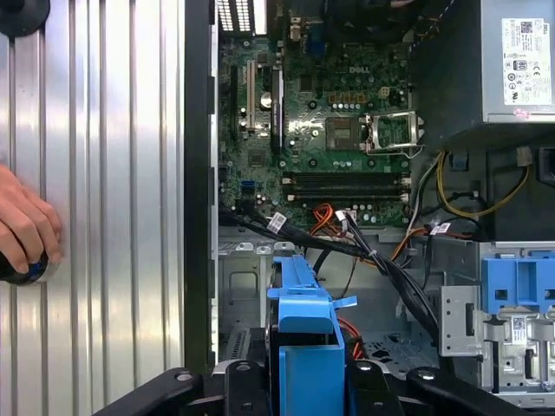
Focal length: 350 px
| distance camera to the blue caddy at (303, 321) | 116 mm |
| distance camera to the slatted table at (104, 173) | 451 mm |
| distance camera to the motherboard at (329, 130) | 439 mm |
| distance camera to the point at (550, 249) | 293 mm |
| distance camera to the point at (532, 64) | 305 mm |
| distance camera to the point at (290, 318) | 116 mm |
